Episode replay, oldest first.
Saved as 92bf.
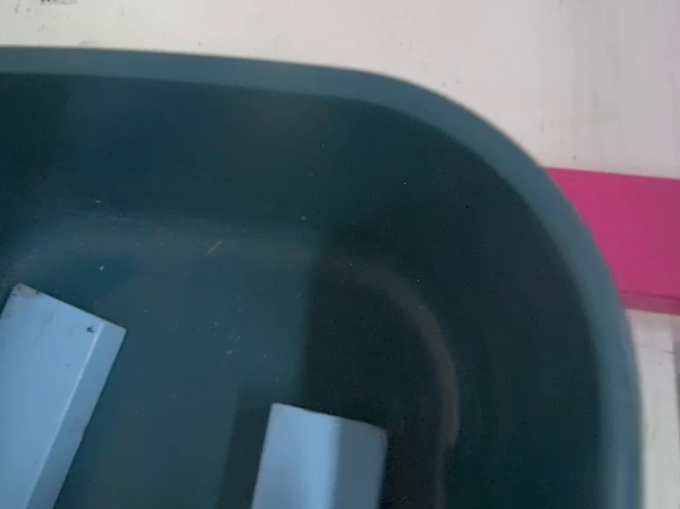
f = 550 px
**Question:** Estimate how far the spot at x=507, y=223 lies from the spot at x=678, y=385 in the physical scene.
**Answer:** They're about 0.078 m apart.

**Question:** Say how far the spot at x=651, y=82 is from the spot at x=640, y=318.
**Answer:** 0.064 m

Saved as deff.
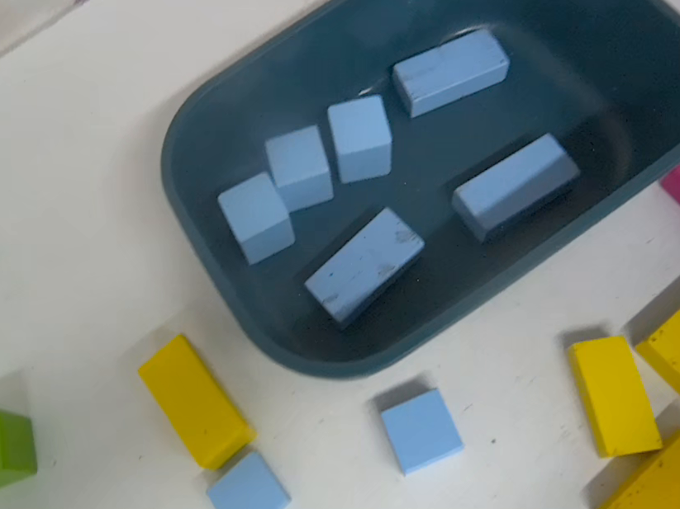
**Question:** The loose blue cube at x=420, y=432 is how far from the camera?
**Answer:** It's about 0.261 m away.

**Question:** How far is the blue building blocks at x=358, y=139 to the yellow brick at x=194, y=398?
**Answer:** About 0.153 m.

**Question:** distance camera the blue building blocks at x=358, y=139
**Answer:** The depth is 0.307 m.

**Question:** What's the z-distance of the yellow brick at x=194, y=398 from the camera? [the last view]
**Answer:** The depth is 0.259 m.

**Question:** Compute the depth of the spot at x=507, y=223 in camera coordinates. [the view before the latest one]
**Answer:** 0.102 m, roughly.

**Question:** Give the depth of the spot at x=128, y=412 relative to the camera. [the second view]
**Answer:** Roughly 0.287 m from the viewpoint.

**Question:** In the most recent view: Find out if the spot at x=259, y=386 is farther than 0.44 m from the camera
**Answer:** no

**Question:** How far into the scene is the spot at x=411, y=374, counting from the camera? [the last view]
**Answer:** Somewhere near 0.287 m.

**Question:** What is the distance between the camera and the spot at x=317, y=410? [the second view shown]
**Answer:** I'd estimate 0.282 m.

